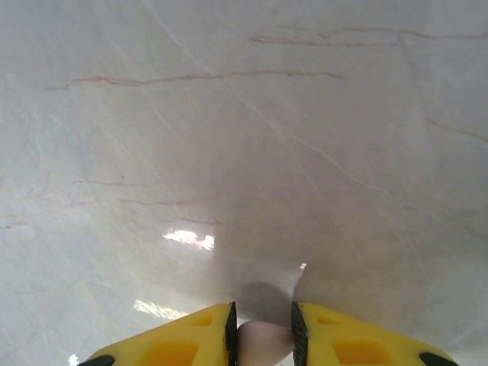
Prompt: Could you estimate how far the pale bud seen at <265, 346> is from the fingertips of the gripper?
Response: 0.8 cm.

